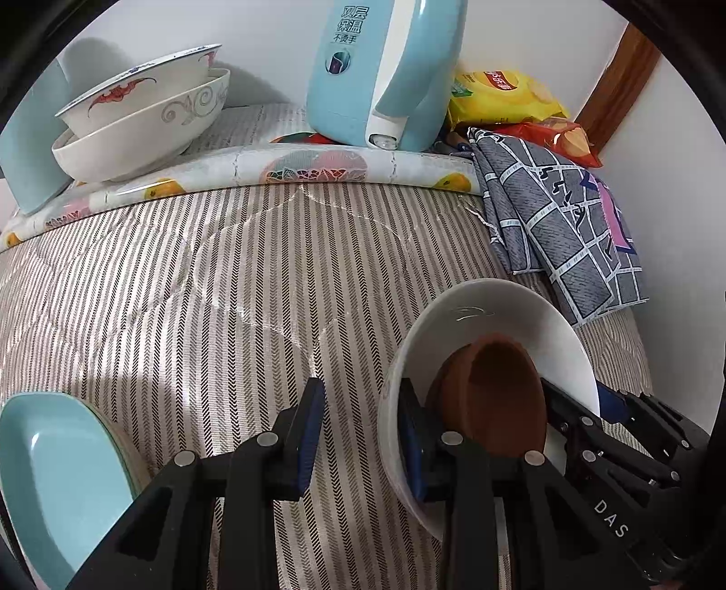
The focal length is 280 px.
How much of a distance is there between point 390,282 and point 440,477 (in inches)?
5.17

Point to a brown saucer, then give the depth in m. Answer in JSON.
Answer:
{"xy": [499, 395], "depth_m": 0.120}

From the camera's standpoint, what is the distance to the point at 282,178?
18.8cm

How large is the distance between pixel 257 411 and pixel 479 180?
249 mm

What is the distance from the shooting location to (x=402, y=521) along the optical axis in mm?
117

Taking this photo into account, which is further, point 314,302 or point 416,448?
point 314,302

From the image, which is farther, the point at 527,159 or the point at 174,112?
the point at 527,159

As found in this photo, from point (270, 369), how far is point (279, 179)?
0.141 metres

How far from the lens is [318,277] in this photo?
170 mm

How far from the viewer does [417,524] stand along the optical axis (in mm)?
117

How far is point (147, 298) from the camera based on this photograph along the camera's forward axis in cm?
14.0

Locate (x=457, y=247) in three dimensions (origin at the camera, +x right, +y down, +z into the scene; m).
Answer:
(0.078, -0.054, 0.206)

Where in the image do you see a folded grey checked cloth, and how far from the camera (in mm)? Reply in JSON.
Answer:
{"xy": [567, 227], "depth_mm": 159}

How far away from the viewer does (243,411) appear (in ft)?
0.419

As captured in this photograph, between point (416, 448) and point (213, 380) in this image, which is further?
point (213, 380)

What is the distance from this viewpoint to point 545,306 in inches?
4.71

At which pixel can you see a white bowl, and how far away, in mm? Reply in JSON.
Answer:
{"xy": [504, 313], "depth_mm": 128}

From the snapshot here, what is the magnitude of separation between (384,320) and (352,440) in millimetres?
72

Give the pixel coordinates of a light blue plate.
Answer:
[55, 481]

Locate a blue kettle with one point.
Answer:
[386, 68]

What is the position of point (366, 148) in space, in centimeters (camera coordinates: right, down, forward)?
(0.6, -13.6, 19.6)

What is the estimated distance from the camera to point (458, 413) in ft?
0.305
